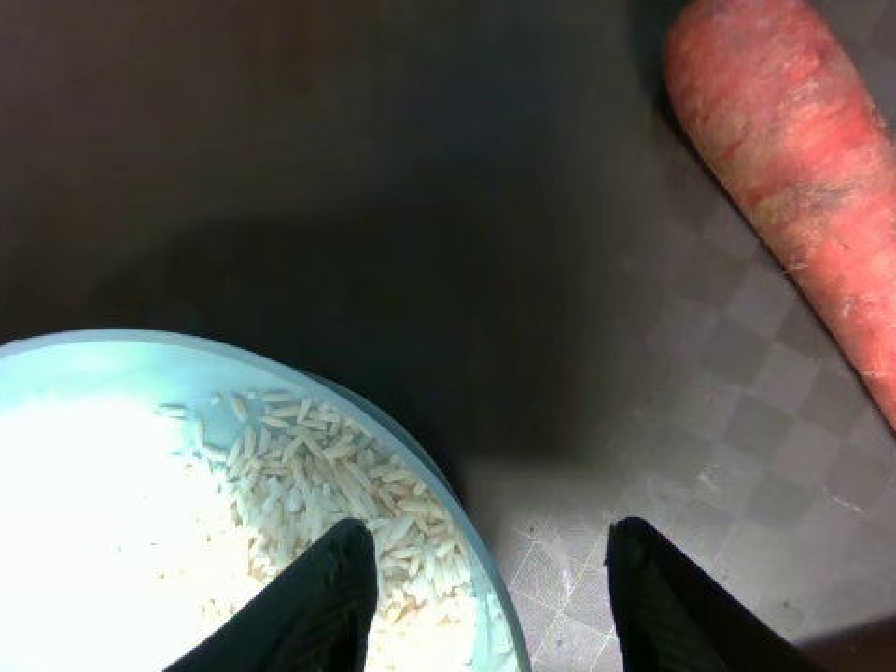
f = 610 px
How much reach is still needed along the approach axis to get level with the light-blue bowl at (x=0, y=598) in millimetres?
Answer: 13
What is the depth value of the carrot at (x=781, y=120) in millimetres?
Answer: 100
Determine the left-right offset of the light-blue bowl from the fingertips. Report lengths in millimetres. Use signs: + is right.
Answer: -95
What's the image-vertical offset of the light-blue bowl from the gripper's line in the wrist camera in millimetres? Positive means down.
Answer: +26
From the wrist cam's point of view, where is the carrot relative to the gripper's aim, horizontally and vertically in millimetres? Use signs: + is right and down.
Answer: (+50, -60)
